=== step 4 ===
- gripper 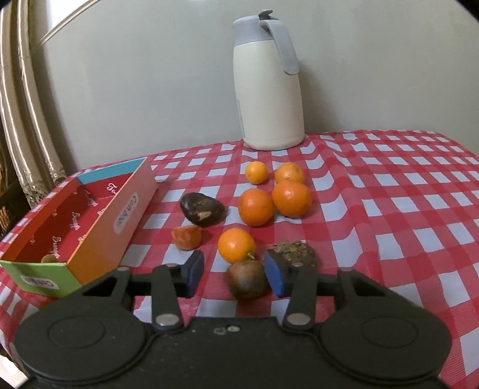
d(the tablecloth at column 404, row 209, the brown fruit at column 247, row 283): 20.1 cm
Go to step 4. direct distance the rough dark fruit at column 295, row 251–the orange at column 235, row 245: 4.9 cm
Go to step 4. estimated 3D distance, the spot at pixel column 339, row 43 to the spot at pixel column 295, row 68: 23.5 cm
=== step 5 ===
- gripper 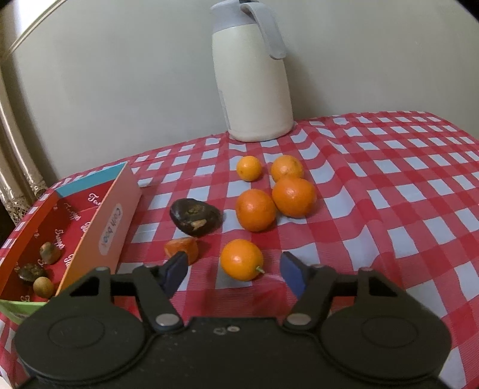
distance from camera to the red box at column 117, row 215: 23.5 cm
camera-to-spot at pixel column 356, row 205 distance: 18.9 cm
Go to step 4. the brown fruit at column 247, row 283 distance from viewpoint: 15.1 cm
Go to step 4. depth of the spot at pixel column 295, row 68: 29.0 cm
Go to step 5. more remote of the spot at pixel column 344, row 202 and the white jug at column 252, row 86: the white jug at column 252, row 86
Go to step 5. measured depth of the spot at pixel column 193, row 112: 48.5 cm
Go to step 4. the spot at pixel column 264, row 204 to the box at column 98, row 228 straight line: 16.7 cm
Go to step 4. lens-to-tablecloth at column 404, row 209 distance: 20.3 cm
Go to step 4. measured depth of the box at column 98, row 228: 19.0 cm
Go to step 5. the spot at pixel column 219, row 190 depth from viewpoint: 28.7 cm
